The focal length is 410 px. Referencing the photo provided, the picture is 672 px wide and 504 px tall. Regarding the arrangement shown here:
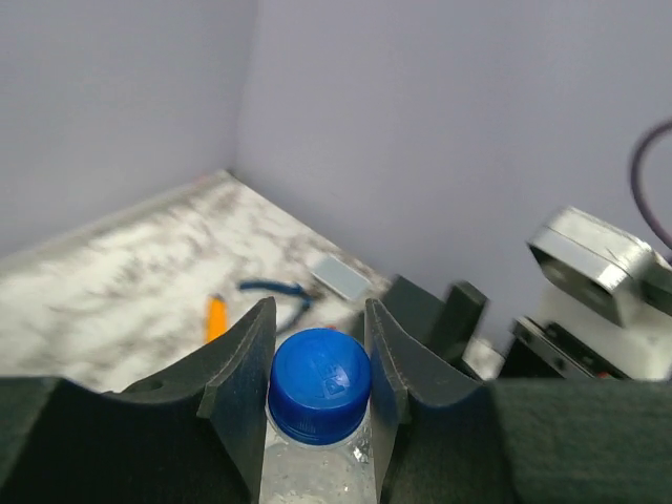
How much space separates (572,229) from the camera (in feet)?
0.550

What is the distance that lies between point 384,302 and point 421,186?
0.722 feet

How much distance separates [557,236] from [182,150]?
76.4 cm

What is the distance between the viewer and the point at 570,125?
58.1 centimetres

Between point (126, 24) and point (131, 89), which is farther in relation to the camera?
point (131, 89)

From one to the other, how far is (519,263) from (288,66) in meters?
0.556

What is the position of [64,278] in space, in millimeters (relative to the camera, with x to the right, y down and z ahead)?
(-411, 32, 609)

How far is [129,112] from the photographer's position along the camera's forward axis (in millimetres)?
651

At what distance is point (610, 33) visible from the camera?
0.516 meters

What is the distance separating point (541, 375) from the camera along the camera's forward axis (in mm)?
205

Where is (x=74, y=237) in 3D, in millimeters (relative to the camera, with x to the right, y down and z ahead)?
(-436, -32, 669)

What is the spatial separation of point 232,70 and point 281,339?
523 millimetres

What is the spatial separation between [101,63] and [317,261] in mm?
467

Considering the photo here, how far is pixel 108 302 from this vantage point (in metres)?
0.601

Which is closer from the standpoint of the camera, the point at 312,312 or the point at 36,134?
the point at 36,134

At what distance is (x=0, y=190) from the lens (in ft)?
1.812

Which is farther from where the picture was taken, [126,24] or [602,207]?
[602,207]

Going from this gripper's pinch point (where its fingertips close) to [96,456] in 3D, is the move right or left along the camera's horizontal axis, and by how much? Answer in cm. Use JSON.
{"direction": "left", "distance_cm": 1.9}

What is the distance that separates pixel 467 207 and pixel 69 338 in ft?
2.093

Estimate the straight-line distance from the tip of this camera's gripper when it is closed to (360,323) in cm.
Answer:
54.4

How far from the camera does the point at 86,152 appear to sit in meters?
0.626

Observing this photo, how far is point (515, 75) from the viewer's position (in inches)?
23.24

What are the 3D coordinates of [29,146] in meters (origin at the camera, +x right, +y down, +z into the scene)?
(-0.420, -0.150, 0.551)

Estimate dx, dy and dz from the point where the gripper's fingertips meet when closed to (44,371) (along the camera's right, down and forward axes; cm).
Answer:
(-35.9, 12.2, 35.5)

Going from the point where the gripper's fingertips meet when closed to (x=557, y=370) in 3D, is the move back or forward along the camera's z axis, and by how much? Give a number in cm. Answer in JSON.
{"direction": "forward", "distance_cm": 4.4}

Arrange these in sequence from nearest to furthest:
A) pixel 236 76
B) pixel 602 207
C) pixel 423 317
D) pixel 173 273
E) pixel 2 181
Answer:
pixel 2 181 → pixel 602 207 → pixel 173 273 → pixel 423 317 → pixel 236 76

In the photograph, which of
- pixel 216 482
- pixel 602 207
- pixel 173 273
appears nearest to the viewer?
pixel 216 482
